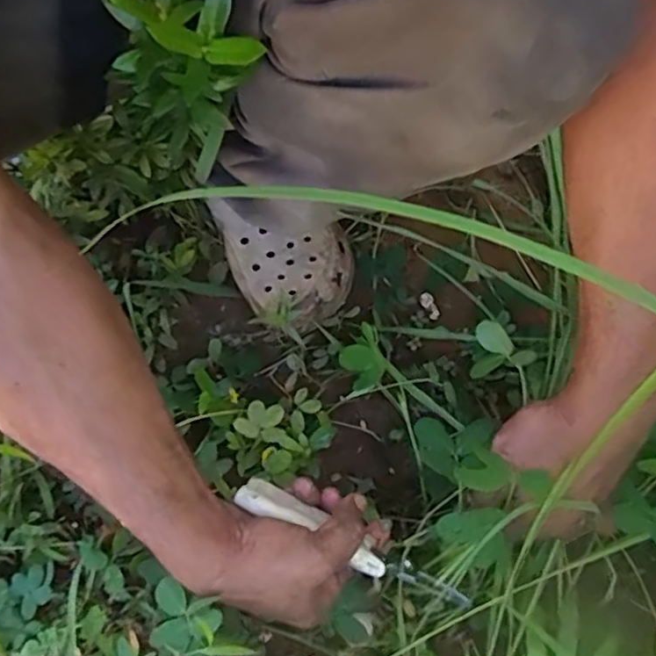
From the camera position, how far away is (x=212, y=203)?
1.869 feet

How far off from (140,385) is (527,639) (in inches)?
11.65

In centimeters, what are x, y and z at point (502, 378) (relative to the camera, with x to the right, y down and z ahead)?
(15.0, 4.4, 55.7)

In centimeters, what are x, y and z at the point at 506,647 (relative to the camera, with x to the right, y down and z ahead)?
(11.7, 21.0, 42.6)

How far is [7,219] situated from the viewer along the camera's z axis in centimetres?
30.4

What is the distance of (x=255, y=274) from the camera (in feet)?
1.819

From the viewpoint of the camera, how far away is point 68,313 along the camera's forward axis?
32.1 cm

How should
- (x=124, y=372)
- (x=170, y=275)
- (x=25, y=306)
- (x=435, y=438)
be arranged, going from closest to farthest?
(x=25, y=306)
(x=124, y=372)
(x=435, y=438)
(x=170, y=275)

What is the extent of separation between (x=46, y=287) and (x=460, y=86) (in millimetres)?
215

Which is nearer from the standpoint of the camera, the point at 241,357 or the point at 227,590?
the point at 227,590

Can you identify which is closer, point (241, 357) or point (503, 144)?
point (503, 144)

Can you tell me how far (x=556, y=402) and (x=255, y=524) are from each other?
18.9 centimetres

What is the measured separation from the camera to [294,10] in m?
0.262

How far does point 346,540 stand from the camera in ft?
1.263

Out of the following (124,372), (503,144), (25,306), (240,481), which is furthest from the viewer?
(240,481)

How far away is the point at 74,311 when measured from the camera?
0.323 metres

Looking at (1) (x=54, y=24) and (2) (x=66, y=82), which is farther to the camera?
(2) (x=66, y=82)

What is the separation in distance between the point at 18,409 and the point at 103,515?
21.1 cm

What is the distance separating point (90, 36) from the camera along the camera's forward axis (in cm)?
34.4

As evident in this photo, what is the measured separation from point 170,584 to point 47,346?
0.545 feet

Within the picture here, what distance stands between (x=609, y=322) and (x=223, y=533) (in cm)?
24.2

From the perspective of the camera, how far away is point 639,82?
0.913 ft

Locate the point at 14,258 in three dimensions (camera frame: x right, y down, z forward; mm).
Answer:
(-152, -34, 306)
